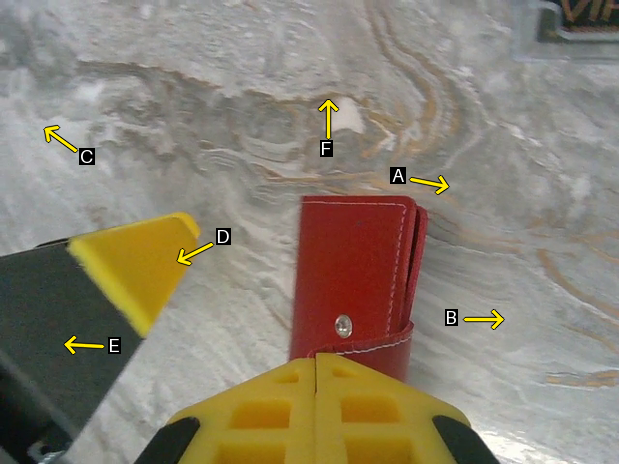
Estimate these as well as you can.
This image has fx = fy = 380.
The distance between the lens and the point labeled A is 164mm.
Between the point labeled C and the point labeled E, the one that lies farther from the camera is the point labeled C.
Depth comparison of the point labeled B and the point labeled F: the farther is the point labeled F.
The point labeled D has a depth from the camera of 131mm.
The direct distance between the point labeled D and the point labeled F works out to 112mm.
